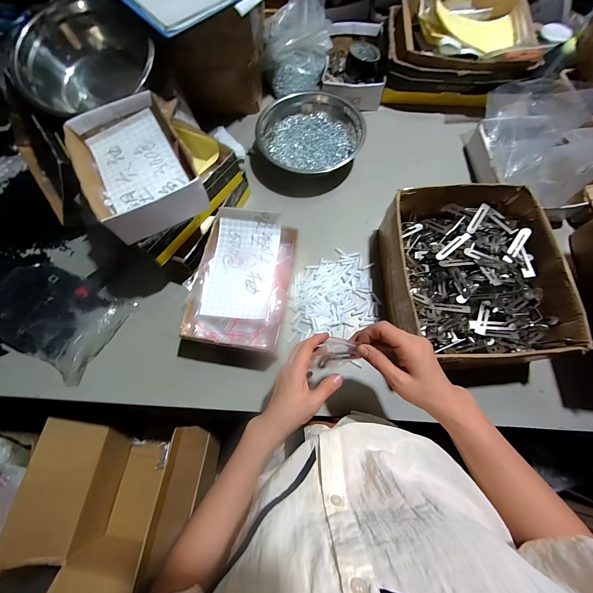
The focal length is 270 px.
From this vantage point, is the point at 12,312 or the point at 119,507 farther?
the point at 119,507

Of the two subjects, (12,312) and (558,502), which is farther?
(12,312)

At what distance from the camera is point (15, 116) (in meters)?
0.557

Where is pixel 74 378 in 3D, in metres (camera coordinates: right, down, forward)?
(-0.420, 0.154, 0.517)

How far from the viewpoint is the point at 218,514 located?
1.094ft

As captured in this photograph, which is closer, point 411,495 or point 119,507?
point 411,495

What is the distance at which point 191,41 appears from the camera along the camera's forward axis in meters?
0.588

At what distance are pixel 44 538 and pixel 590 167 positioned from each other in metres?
1.225

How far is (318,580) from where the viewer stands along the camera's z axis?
0.190m

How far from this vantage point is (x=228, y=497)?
34.2 cm

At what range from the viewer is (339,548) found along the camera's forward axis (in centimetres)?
21.2

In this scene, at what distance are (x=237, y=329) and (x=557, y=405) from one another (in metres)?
0.589

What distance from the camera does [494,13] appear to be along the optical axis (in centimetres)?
66.6

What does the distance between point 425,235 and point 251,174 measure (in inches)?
16.66

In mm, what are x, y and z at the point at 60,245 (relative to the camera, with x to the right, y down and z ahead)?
(-526, -114, 610)

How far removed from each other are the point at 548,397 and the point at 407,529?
463mm

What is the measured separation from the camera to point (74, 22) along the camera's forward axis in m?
0.470

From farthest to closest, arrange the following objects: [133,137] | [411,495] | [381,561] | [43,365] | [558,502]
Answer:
[43,365], [133,137], [558,502], [411,495], [381,561]

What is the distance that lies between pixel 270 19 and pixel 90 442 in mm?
1075

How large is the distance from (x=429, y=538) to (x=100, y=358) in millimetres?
587

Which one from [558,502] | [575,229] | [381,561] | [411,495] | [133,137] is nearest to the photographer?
[381,561]

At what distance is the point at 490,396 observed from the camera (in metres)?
0.540

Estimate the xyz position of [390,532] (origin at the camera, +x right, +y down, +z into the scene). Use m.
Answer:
(0.075, 0.189, 0.220)
